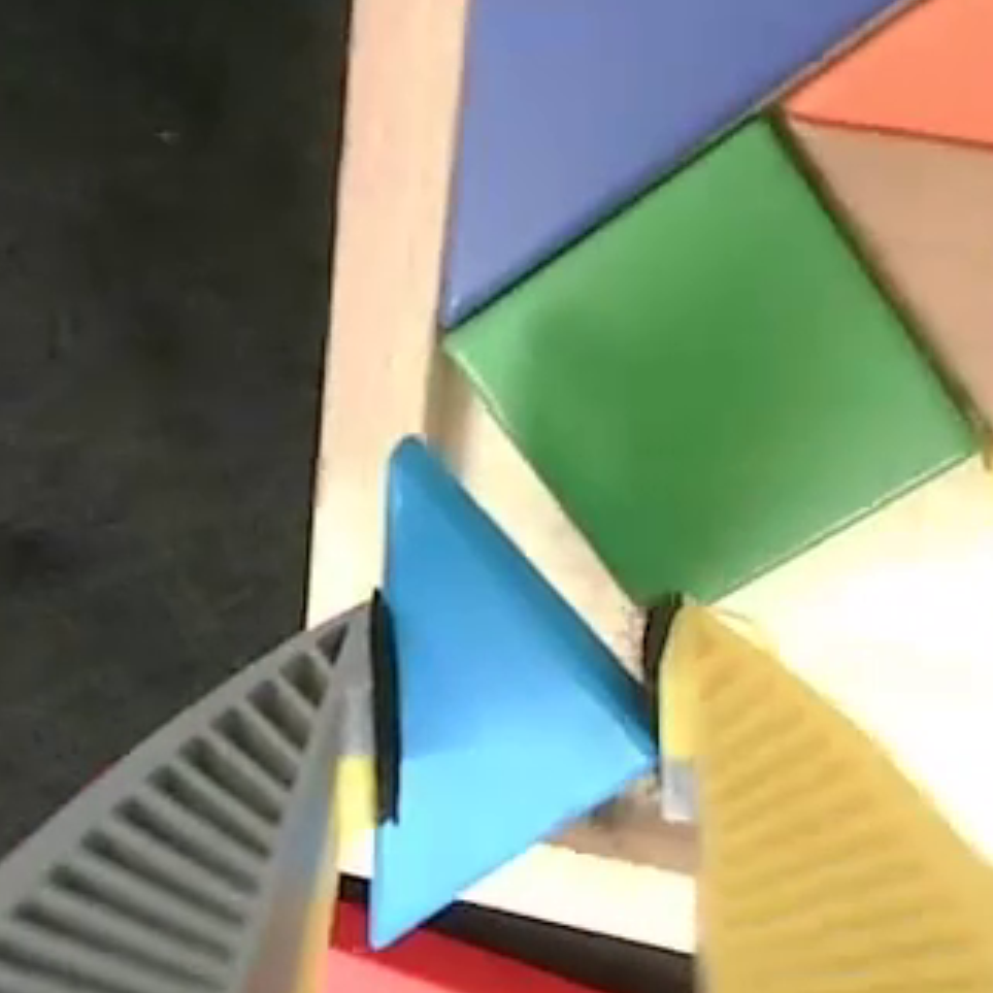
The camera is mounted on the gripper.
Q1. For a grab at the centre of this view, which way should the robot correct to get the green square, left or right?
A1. right

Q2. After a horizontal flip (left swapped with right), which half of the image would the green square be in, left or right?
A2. left

